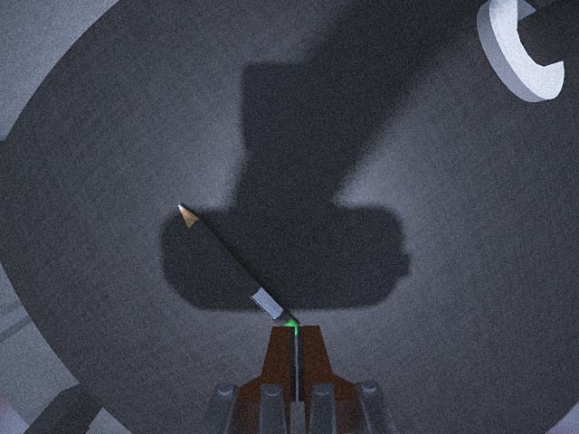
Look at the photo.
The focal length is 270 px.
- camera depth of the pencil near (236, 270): 14.5 cm
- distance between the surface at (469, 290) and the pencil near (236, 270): 16.2 cm
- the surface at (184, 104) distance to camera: 13.8 cm
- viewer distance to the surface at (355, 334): 16.2 cm
